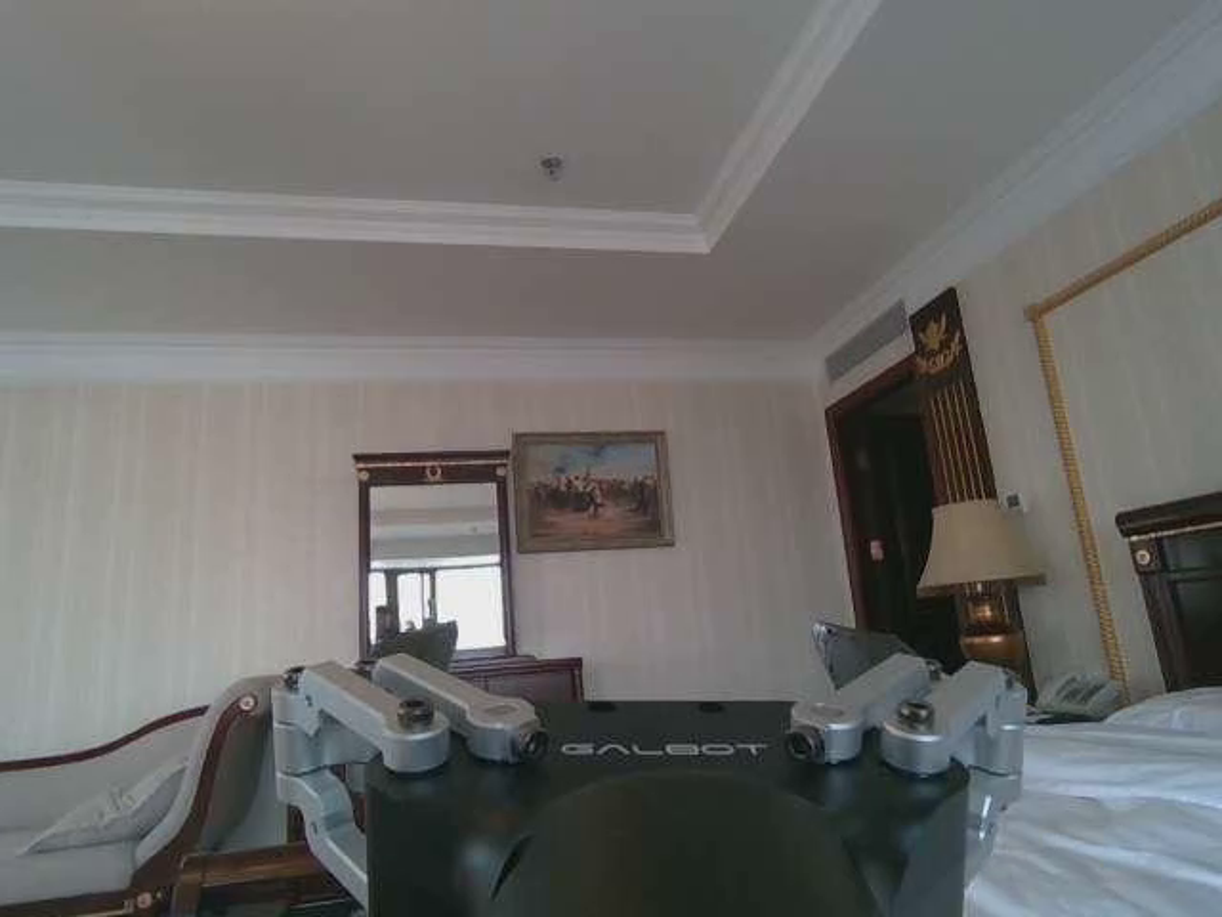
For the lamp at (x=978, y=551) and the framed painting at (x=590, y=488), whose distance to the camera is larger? The framed painting.
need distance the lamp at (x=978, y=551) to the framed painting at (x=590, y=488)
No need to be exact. 181 centimeters.
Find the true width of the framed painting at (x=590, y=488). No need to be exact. 78 centimeters.
